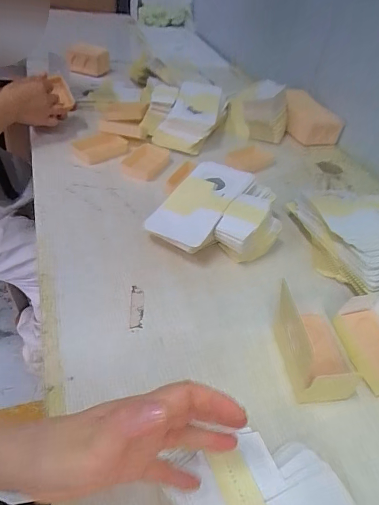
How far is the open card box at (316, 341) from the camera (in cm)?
41.2
